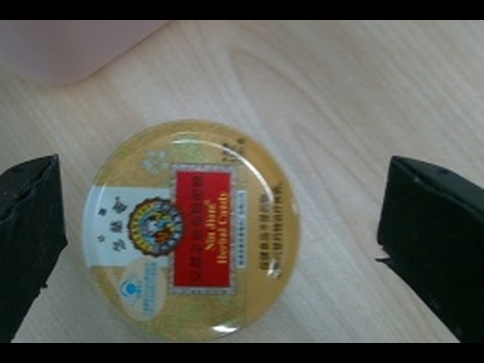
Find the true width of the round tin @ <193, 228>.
0.068 m
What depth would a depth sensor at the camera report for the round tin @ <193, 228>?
0.126 m
